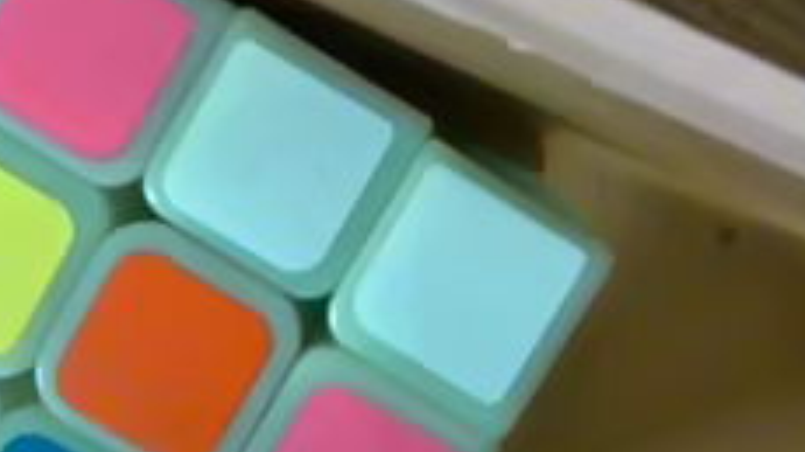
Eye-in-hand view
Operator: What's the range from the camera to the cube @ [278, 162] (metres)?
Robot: 0.096 metres.
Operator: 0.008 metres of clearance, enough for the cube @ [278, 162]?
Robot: No.
